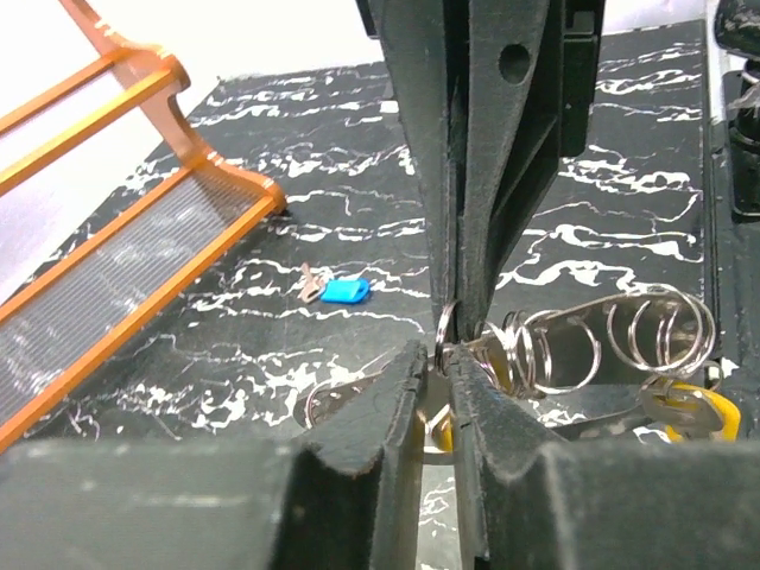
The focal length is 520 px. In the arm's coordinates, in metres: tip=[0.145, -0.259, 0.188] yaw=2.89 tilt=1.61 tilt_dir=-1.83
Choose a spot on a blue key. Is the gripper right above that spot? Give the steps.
Blue key: at (347, 291)
Spot straight below the gripper: (518, 534)
Error right in the image: about -0.124 m
Error up in the image: about 0.198 m
Image right, in the arm's axes = (cos(yaw), sin(yaw)) = (cos(2.89), sin(2.89)) = (-0.969, 0.249)
Image up, in the arm's axes = (-sin(yaw), cos(yaw)) = (-0.249, -0.969)
Move = error right * image right + error up * image up = -0.124 * (-0.969, 0.249) + 0.198 * (-0.249, -0.969) = (0.071, -0.223) m
Target = tip + move = (0.145, -0.259) + (0.071, -0.223) = (0.216, -0.482) m
Distance to move = sqrt(0.071^2 + (-0.223)^2) = 0.234 m
Lined up (within 0.02 m)? 0.234 >= 0.02, so no
